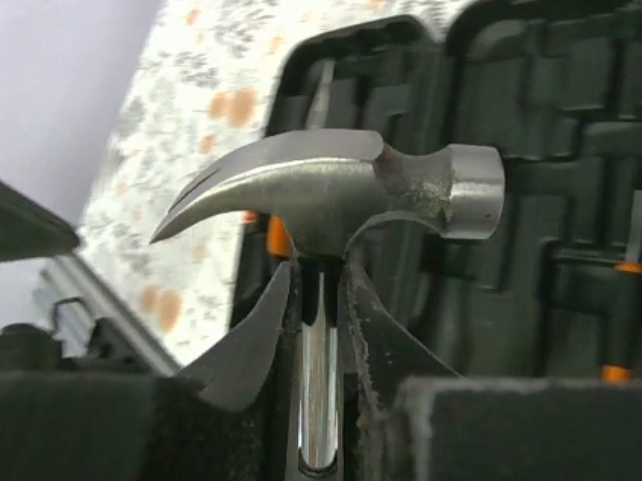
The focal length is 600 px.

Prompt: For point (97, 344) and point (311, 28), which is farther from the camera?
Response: point (97, 344)

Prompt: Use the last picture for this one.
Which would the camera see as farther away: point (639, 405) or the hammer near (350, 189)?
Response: the hammer near (350, 189)

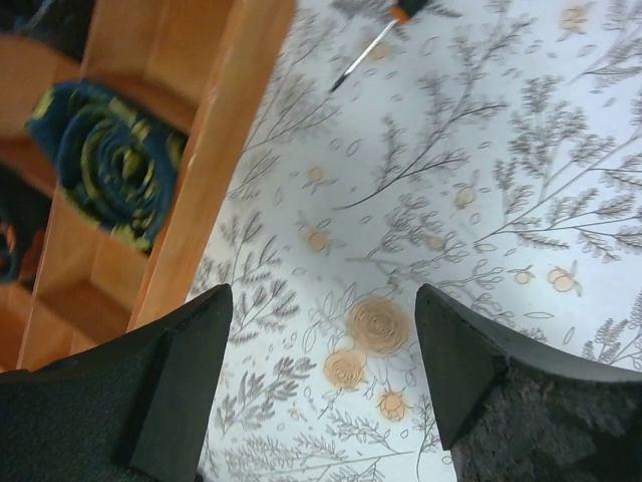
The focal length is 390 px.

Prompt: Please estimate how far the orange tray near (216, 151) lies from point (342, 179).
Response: about 7.7 cm

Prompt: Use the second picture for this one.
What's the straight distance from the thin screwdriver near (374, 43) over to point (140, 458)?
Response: about 21.9 cm

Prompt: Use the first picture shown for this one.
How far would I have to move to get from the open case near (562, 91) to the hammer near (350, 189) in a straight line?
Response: about 23.1 cm

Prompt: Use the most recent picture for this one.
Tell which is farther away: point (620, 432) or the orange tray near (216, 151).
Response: the orange tray near (216, 151)

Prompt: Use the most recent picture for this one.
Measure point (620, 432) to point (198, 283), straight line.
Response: about 27.4 cm

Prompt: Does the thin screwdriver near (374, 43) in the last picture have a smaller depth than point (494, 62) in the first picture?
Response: yep

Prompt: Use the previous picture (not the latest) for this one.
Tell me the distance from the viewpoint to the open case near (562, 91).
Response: about 30.5 cm

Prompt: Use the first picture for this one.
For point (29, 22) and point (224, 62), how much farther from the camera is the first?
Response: about 9.8 cm

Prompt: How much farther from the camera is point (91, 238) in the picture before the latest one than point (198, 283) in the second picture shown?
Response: 41.7 cm

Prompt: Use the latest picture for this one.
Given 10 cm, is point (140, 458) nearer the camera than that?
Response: yep

